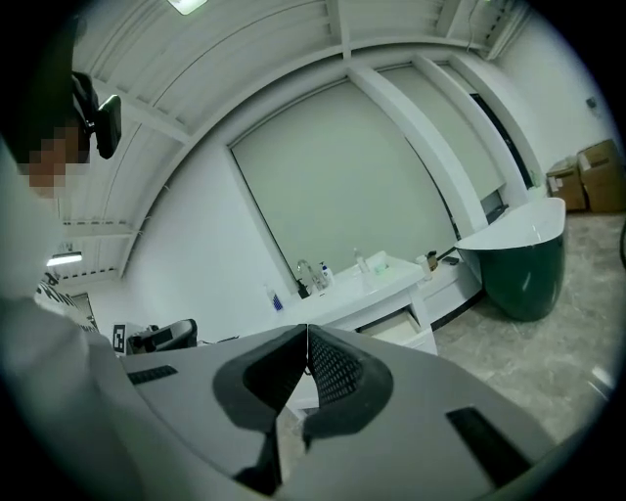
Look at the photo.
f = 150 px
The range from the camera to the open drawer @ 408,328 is 2 feet.
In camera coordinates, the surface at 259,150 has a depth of 4 feet.
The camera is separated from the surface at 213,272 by 4 feet.
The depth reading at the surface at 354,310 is 2 feet.
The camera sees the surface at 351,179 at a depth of 4 feet.
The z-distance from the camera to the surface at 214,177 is 4 feet.
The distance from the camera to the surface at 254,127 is 4 feet.
